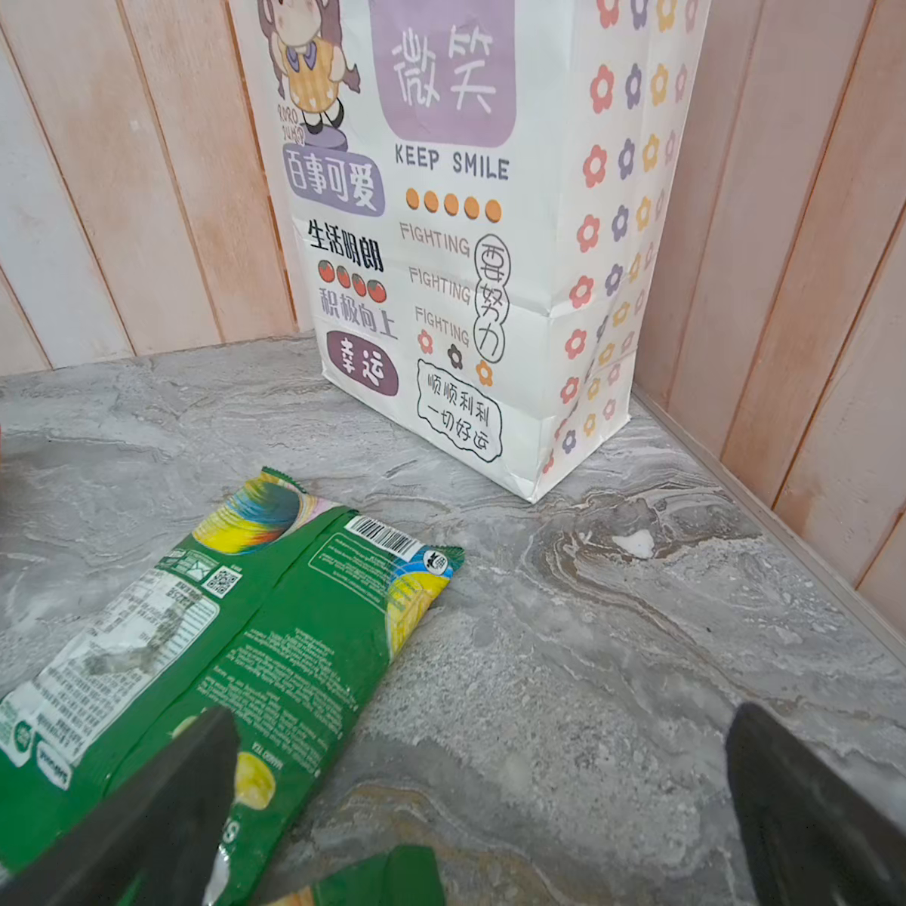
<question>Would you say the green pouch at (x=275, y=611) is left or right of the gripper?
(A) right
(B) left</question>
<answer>(B) left</answer>
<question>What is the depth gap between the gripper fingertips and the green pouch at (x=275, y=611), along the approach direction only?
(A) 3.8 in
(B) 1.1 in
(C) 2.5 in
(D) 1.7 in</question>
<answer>(A) 3.8 in</answer>
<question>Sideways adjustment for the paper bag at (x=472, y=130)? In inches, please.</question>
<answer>Left 0.3 in.</answer>
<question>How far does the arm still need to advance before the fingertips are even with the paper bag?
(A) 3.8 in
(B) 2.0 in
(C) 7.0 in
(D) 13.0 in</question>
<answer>(C) 7.0 in</answer>
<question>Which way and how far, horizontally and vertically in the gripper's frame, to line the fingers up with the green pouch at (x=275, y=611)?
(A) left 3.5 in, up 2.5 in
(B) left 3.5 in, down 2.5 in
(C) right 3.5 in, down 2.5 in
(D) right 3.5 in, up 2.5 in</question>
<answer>(B) left 3.5 in, down 2.5 in</answer>
